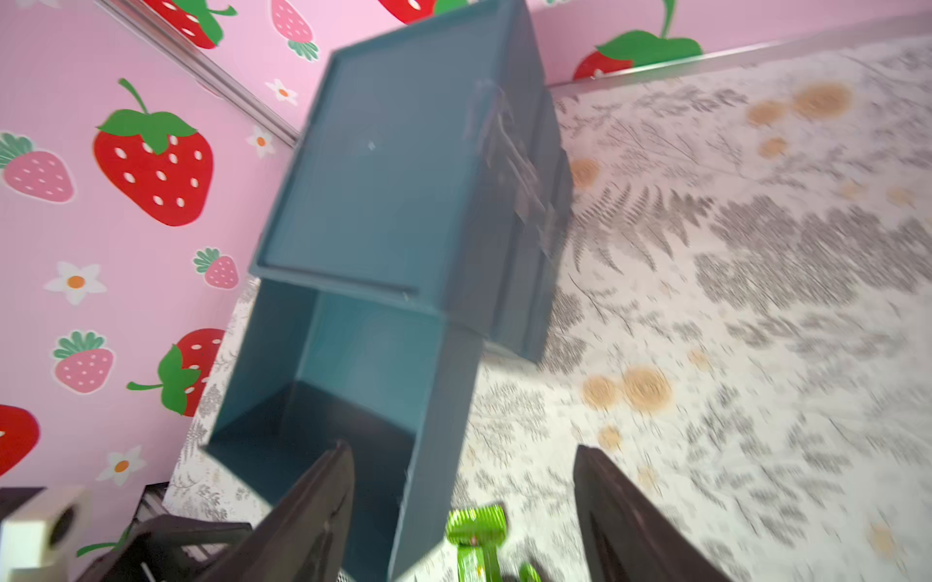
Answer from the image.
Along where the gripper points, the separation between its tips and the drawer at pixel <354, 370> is 15.0 cm.
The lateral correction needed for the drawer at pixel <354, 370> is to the left.
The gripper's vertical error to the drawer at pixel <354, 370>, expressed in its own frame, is 9.2 cm down.
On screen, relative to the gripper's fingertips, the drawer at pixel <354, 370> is higher.
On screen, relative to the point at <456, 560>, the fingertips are higher.
